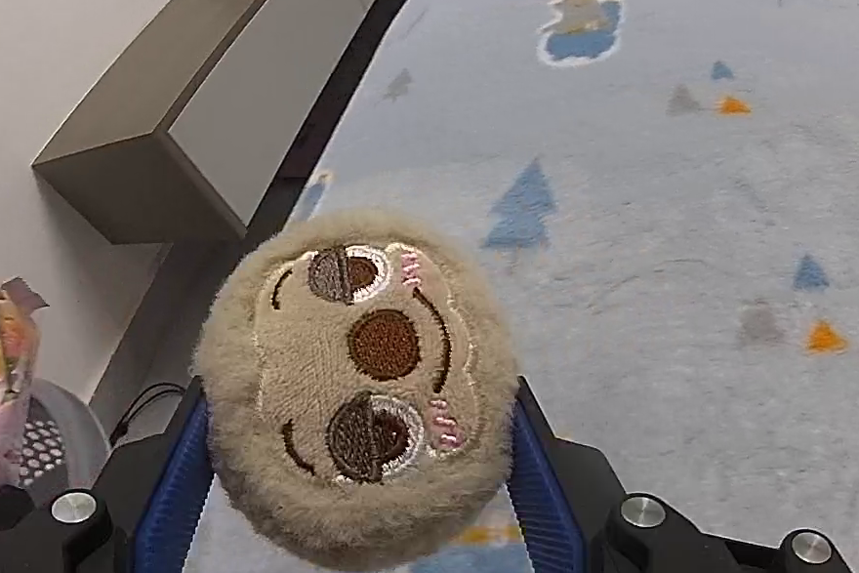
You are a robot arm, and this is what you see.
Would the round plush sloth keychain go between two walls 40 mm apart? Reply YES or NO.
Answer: NO
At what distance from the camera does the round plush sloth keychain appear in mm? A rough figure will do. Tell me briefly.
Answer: Roughly 106 mm.
